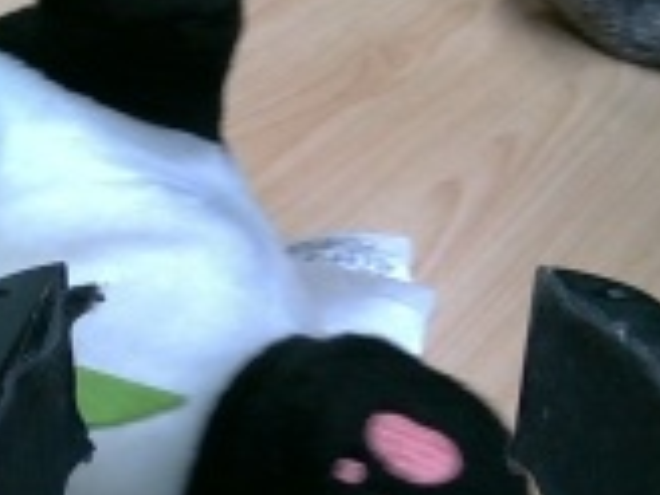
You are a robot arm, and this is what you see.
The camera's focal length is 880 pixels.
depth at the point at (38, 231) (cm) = 15
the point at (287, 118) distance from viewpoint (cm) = 34
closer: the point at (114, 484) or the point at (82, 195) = point at (114, 484)
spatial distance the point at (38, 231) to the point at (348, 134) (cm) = 19
